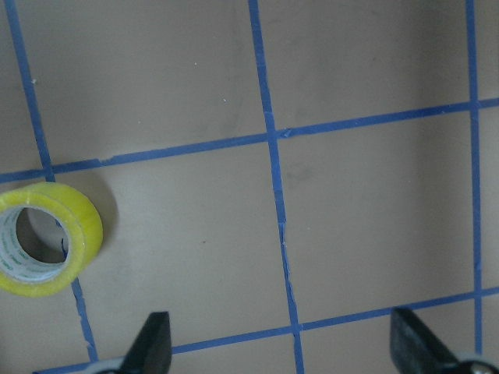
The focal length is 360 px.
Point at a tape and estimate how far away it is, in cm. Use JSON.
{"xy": [30, 276], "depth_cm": 37.3}
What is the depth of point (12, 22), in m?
0.356
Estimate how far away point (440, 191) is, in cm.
43.0
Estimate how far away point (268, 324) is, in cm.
44.1
